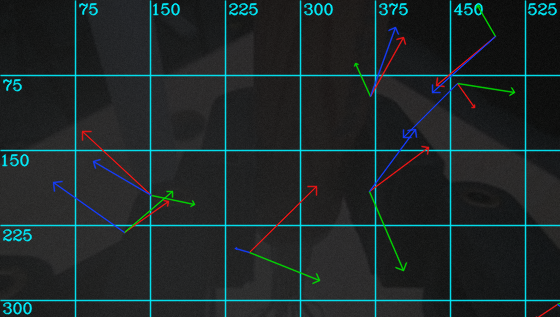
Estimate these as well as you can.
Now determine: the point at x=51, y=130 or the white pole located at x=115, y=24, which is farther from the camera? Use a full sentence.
Between the point at x=51, y=130 and the white pole located at x=115, y=24, the one lying at greater depth is the point at x=51, y=130.
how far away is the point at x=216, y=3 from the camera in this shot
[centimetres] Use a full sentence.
The camera's distance to the point at x=216, y=3 comes out to 186.8cm.
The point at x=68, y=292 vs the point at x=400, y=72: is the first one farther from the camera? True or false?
False
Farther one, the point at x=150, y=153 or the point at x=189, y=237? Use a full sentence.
Between the point at x=150, y=153 and the point at x=189, y=237, the object deeper in the scene is the point at x=150, y=153.
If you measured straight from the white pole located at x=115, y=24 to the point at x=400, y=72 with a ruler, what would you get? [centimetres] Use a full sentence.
The distance from the white pole located at x=115, y=24 to the point at x=400, y=72 is 146.7cm.
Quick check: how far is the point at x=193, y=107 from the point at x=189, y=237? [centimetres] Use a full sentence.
The point at x=193, y=107 and the point at x=189, y=237 sit about 49.4cm from each other.
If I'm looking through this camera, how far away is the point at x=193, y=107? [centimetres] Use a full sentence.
The point at x=193, y=107 has a depth from the camera of 54.6cm.
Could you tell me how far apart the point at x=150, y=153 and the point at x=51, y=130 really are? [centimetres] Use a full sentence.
The estimated distance from the point at x=51, y=130 to the point at x=150, y=153 is 134.5cm.
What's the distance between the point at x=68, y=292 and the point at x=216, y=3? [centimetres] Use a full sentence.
The estimated distance from the point at x=216, y=3 to the point at x=68, y=292 is 193.5cm.
